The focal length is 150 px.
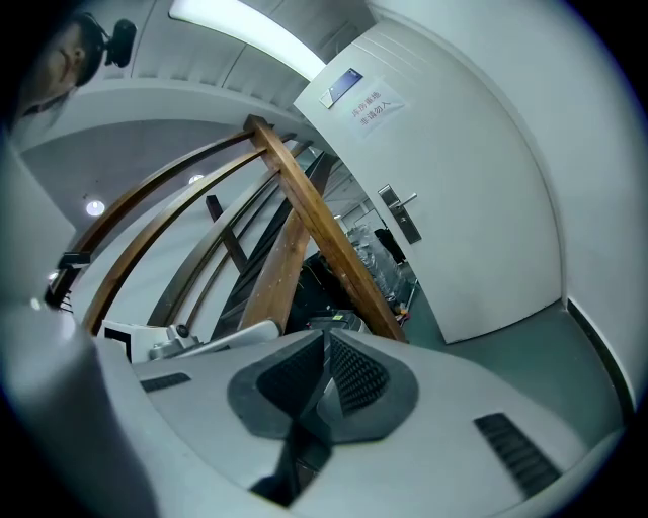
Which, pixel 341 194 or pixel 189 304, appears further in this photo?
pixel 341 194

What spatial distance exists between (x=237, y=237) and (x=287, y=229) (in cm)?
154.6

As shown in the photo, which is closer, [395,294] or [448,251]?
[448,251]

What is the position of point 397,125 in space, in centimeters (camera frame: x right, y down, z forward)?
(36.2, -66.1, 58.8)

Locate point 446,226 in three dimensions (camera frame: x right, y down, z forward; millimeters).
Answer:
(611, -157, 652)

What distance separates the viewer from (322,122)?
75.7cm

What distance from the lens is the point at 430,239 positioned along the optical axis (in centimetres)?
71.4

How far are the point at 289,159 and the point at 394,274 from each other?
1565 mm

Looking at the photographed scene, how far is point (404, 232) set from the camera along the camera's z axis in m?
0.771

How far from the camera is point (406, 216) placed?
73.8cm

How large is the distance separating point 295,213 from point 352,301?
76.5 centimetres

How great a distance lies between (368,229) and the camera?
68.22 inches

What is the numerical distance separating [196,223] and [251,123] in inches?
58.91

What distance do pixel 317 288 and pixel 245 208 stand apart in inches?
75.29

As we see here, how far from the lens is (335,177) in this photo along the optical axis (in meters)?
3.473

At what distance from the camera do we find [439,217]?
25.74 inches

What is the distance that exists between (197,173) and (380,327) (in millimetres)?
2588

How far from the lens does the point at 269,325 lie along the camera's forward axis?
134 mm

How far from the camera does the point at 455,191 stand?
57.5cm

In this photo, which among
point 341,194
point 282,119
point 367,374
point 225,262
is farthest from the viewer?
point 341,194

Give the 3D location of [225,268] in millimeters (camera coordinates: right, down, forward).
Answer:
(-1333, 155, 1826)

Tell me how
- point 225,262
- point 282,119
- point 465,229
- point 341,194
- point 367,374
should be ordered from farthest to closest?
1. point 341,194
2. point 225,262
3. point 282,119
4. point 465,229
5. point 367,374

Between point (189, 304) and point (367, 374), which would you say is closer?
point (367, 374)
